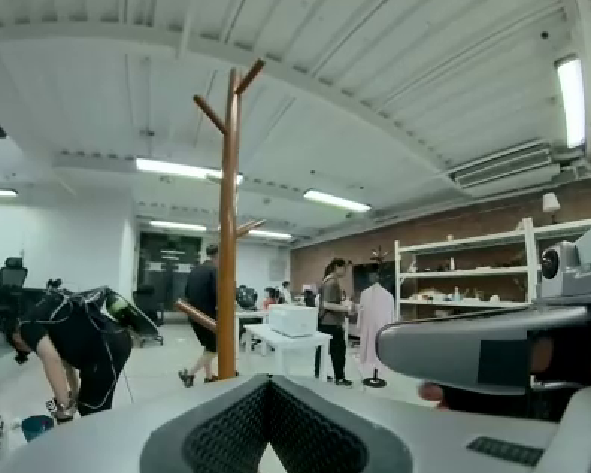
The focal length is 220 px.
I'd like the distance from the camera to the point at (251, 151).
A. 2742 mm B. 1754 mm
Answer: A
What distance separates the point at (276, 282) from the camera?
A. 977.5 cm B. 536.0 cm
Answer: B
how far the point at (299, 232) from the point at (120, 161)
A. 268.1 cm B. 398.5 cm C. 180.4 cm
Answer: B
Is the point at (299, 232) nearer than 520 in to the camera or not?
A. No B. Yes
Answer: B
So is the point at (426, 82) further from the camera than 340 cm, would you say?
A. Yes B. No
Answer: B
